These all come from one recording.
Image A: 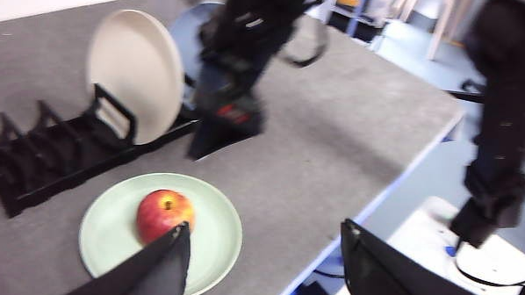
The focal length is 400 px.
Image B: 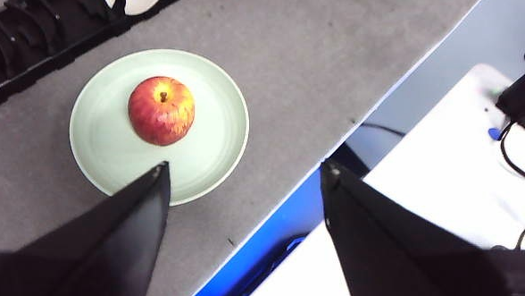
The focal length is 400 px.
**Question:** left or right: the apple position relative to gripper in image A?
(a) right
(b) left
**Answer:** (b) left

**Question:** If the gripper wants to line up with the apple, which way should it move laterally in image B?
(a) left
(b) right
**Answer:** (a) left

